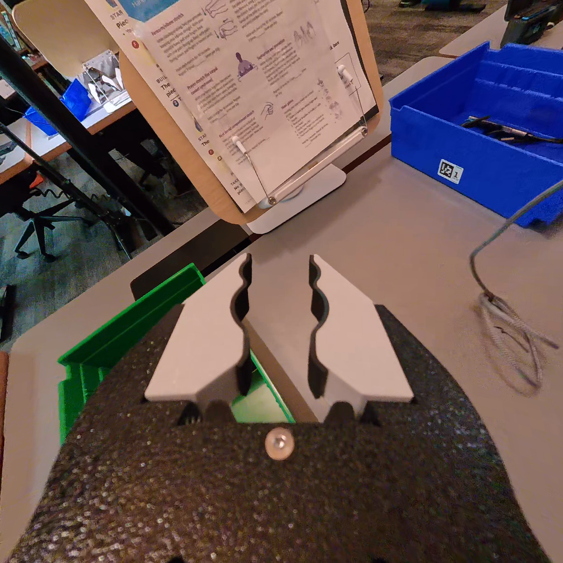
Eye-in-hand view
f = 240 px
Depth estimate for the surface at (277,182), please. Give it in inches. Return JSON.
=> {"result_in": 13.7}
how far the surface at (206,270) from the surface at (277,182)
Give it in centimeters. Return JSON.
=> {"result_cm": 22.2}
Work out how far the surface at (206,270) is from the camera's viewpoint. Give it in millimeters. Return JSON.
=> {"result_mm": 464}
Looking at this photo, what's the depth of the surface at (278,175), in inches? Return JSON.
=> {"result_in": 13.6}
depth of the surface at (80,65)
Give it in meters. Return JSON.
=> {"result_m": 1.063}
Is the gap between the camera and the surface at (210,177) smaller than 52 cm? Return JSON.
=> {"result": true}
